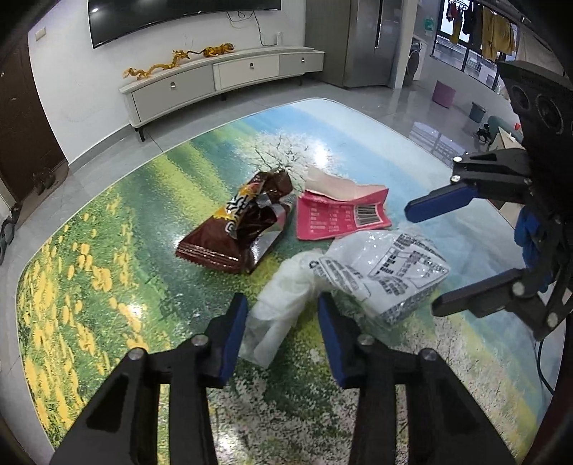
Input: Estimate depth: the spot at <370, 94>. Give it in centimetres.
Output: The spot at <370, 94> is at a depth of 177.8 centimetres.
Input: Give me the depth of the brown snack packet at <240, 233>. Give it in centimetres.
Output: The brown snack packet at <240, 233> lies at roughly 13.7 centimetres from the camera.
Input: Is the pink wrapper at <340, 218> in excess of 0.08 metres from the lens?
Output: Yes
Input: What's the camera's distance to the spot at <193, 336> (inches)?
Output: The spot at <193, 336> is at a depth of 3.0 inches.
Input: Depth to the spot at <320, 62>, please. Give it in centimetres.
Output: The z-distance from the camera to the spot at <320, 62> is 166.8 centimetres.
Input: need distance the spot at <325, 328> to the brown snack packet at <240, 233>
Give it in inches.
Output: The real-world distance between the spot at <325, 328> and the brown snack packet at <240, 233> is approximately 3.0 inches.
